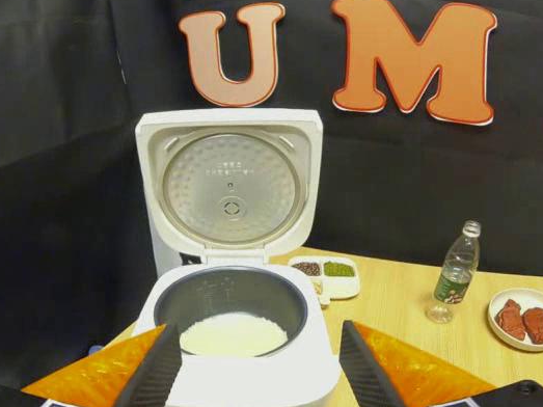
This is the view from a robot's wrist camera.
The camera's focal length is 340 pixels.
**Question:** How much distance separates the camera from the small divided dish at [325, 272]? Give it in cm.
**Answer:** 74.3cm.

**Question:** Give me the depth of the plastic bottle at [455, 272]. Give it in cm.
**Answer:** 49.7cm.

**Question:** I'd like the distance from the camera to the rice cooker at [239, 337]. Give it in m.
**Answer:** 0.494m.

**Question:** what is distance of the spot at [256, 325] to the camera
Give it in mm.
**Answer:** 520mm.

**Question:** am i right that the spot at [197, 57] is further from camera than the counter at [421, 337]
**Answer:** Yes.

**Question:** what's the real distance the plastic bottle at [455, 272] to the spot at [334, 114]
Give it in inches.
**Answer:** 18.4in.

